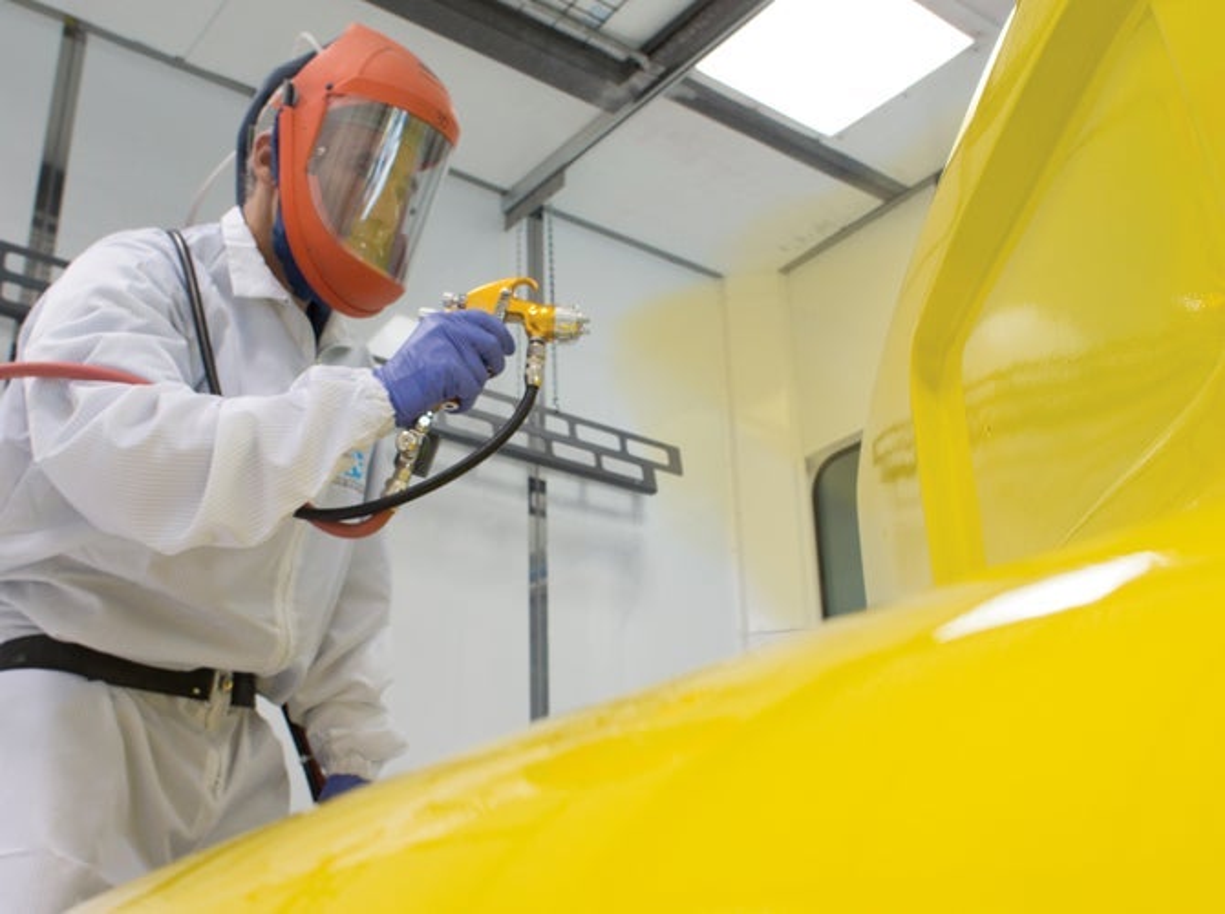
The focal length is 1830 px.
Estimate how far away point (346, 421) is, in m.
1.567
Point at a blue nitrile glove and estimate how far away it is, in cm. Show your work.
Position in the image: (445, 362)
Opposite edges: (390, 395), (503, 326)
Apparent size = √((503 - 390)² + (395 - 326)²) = 132 px
Actual size ≈ 12.6 cm
Distance from the camera = focal length · actual size / apparent size = 1830 · 12.6 / 132 = 174.7 cm
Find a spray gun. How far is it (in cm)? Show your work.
Position in the image: (532, 370)
Opposite edges: (388, 498), (538, 284)
Apparent size = √((538 - 388)² + (498 - 284)²) = 261 px
Actual size ≈ 27.5 cm
Distance from the camera = focal length · actual size / apparent size = 1830 · 27.5 / 261 = 192.8 cm
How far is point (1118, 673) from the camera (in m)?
0.912
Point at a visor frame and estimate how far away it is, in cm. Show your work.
Position in the image: (298, 143)
Opposite edges: (328, 304), (368, 30)
Apparent size = √((368 - 328)² + (304 - 30)²) = 277 px
Actual size ≈ 29.6 cm
Distance from the camera = focal length · actual size / apparent size = 1830 · 29.6 / 277 = 195.6 cm
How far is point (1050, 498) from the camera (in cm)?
125.4
